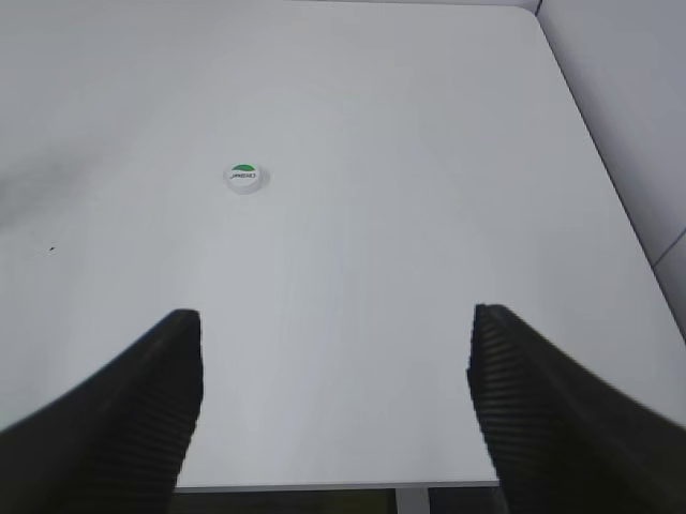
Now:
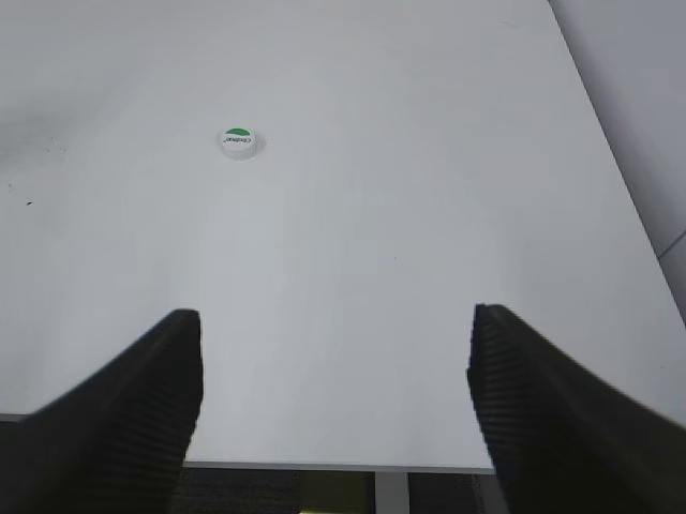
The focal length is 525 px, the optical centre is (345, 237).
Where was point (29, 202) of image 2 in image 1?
[51, 248]
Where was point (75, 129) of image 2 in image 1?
[90, 173]
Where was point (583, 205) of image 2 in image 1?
[577, 218]
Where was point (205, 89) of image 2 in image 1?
[210, 128]
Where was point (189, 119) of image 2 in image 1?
[196, 158]
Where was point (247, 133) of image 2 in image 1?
[252, 168]
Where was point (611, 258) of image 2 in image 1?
[606, 269]
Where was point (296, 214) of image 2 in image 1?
[302, 244]
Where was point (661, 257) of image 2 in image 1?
[655, 265]
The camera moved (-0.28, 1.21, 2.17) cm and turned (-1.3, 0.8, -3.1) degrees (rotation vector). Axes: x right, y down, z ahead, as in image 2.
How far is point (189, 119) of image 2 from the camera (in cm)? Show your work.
Match in image 1: (196, 158)
Lens distortion: small
Corrected for the turn = (196, 158) rotated by (1.3, -0.8, 3.1) degrees = (192, 137)
Parallax in y = 137 - 119 = 18 px
Pixels from centre = 137 - 237 = -100 px
Depth = (focal length * move down - pixels from centre * move ahead) / parallax = (525 * 1.21 - (-100) * 2.17) / 18 = (635.25 - (-217)) / 18 = 852.25 / 18 = 47.3 cm
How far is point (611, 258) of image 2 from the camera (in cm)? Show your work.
Match in image 1: (606, 269)
Lens distortion: small
Corrected for the turn = (606, 269) rotated by (1.3, -0.8, 3.1) degrees = (595, 271)
Parallax in x = 595 - 611 = -16 px
Pixels from centre = 595 - 345 = 250 px
Depth = (focal length * move right - pixels from centre * move ahead) / parallax = (525 * (-0.28) - 250 * 2.17) / (-16) = (-147 - 542.5) / (-16) = -689.5 / (-16) = 43.1 cm
